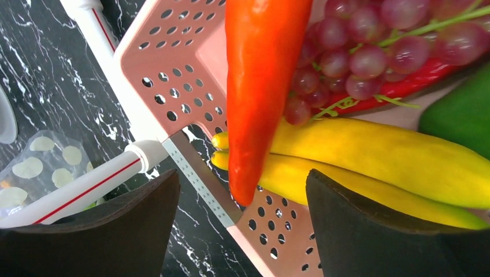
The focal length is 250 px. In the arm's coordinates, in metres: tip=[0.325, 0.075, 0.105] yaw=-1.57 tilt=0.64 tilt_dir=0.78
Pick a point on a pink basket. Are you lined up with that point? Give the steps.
Pink basket: at (167, 69)
Going straight down, the gripper lands at: (250, 164)
Offset right in the picture ≈ -0.086 m
Offset up in the picture ≈ 0.048 m
Picture right, in the arm's axes = (cos(yaw), sin(yaw)) = (cos(-1.57), sin(-1.57)) = (0.001, -1.000)
Picture up, in the arm's axes = (-sin(yaw), cos(yaw)) = (1.000, 0.001)
Move = offset right · picture right + offset up · picture up = -0.086 · (0.001, -1.000) + 0.048 · (1.000, 0.001) = (0.048, 0.086) m
Target = tip + move = (0.325, 0.075) + (0.048, 0.086) = (0.373, 0.161) m
Distance to move = √(0.048² + 0.086²) = 0.098 m
Lined up (within 0.02 m)? 0.098 ≥ 0.02, so no
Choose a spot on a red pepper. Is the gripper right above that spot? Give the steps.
Red pepper: at (260, 86)
Going straight down, the gripper lands at: (250, 164)
Offset right in the picture ≈ 0.010 m
Offset up in the picture ≈ 0.052 m
Picture right, in the arm's axes = (cos(yaw), sin(yaw)) = (cos(-1.57), sin(-1.57)) = (0.001, -1.000)
Picture up, in the arm's axes = (-sin(yaw), cos(yaw)) = (1.000, 0.001)
Move = offset right · picture right + offset up · picture up = 0.010 · (0.001, -1.000) + 0.052 · (1.000, 0.001) = (0.052, -0.010) m
Target = tip + move = (0.325, 0.075) + (0.052, -0.010) = (0.377, 0.065) m
Distance to move = √(0.052² + (-0.010)²) = 0.053 m
Lined up (within 0.02 m)? 0.053 ≥ 0.02, so no
